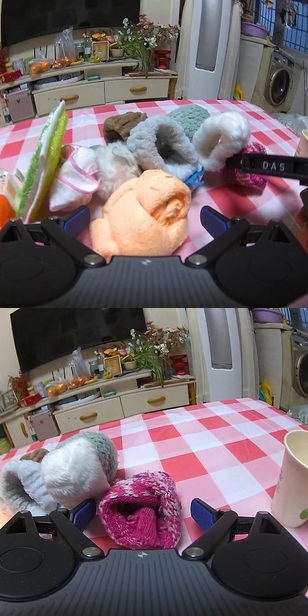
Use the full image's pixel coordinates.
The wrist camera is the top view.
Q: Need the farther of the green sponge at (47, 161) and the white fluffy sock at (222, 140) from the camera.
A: The white fluffy sock
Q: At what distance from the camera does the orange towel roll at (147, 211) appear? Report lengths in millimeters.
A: 121 millimeters
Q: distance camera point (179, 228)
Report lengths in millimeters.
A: 132 millimeters
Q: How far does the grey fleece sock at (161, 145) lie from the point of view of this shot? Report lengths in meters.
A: 0.180 meters
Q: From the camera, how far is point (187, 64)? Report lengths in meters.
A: 1.240 meters
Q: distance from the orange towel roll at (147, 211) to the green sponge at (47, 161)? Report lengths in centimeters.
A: 7.8 centimeters
